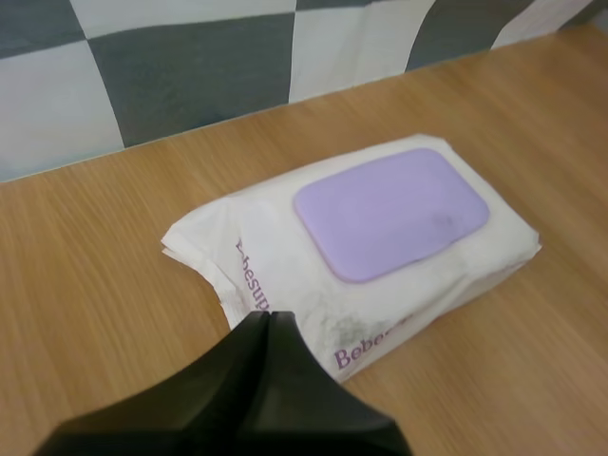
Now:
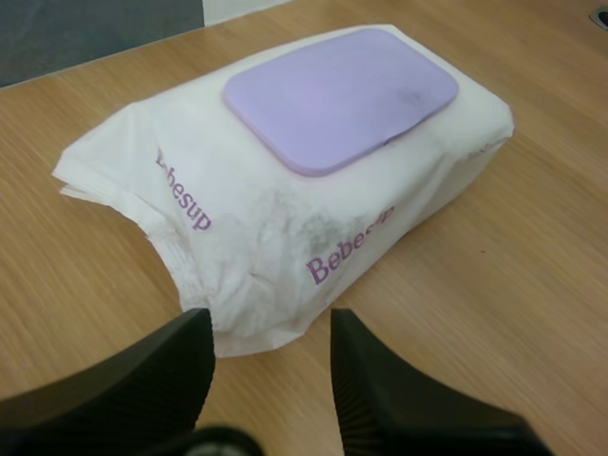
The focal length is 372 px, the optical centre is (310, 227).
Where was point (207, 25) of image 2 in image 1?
[290, 102]
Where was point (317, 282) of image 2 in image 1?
[340, 368]
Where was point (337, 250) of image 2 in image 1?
[360, 345]
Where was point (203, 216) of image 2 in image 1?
[264, 299]
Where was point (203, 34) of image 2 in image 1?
[286, 111]
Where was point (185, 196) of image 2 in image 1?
[254, 280]
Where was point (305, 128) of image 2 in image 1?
[352, 241]
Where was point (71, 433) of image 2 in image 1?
on the gripper
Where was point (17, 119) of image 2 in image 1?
[136, 175]
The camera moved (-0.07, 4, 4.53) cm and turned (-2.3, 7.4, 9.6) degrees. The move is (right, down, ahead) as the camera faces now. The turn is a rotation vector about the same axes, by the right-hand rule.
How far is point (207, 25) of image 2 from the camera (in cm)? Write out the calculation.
In image 1: (290, 102)
Lens distortion: small
Corrected for the turn = (290, 102) rotated by (2.3, -7.4, -9.6) degrees = (218, 92)
Parallax in y = 92 − 25 = 67 px
Pixels from centre = 92 − 227 = -135 px
Depth = (focal length × move down − pixels from centre × move ahead) / parallax = (372 × 4 − (-135) × 4.53) / 67 = (1488 − (-611.55)) / 67 = 2099.55 / 67 = 31.3 cm
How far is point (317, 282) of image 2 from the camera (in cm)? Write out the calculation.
In image 1: (340, 368)
Lens distortion: small
Corrected for the turn = (340, 368) rotated by (2.3, -7.4, -9.6) degrees = (313, 348)
Parallax in y = 348 − 282 = 66 px
Pixels from centre = 348 − 227 = 121 px
Depth = (focal length × move down − pixels from centre × move ahead) / parallax = (372 × 4 − 121 × 4.53) / 66 = (1488 − 548.13) / 66 = 939.87 / 66 = 14.2 cm
